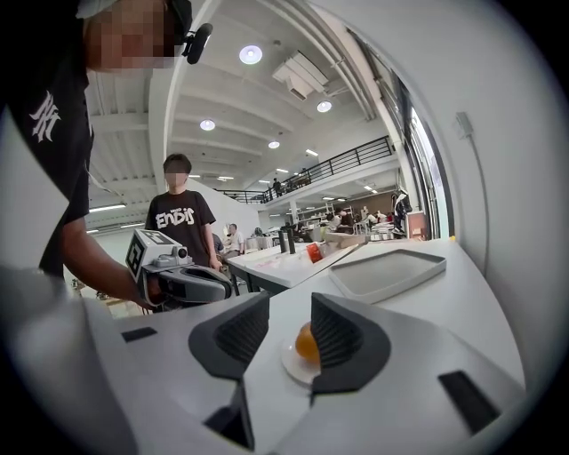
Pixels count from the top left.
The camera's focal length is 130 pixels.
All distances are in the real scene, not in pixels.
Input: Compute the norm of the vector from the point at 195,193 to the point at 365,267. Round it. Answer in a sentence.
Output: It comes to 1.2 metres.
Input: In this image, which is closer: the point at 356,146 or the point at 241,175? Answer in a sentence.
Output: The point at 356,146 is nearer the lens.
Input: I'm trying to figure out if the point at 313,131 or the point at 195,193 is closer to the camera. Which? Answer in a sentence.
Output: The point at 195,193 is closer.
